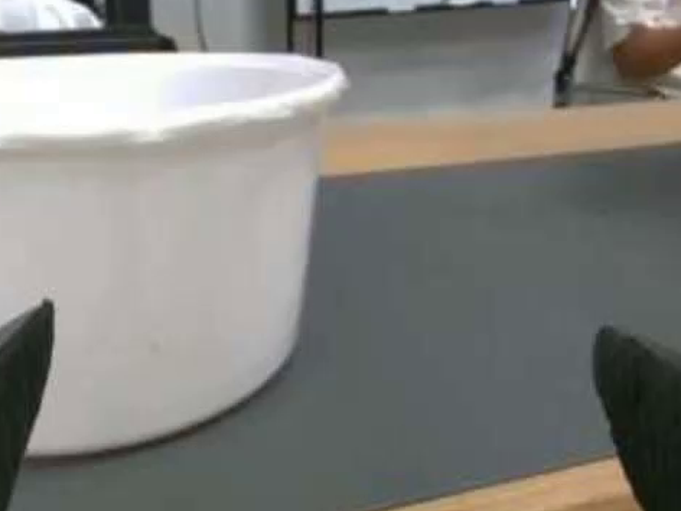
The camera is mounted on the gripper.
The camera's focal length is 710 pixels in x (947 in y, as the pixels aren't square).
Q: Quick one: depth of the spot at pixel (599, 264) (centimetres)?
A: Approximately 43.8 centimetres.
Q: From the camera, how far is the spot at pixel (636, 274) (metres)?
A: Estimated at 0.423 metres.
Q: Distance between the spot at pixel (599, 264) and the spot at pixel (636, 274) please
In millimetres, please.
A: About 22 millimetres, straight-line.
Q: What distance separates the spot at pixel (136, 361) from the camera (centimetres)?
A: 25.5 centimetres.
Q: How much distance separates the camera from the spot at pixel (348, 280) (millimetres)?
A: Close to 411 millimetres.
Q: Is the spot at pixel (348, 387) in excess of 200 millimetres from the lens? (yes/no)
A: Yes
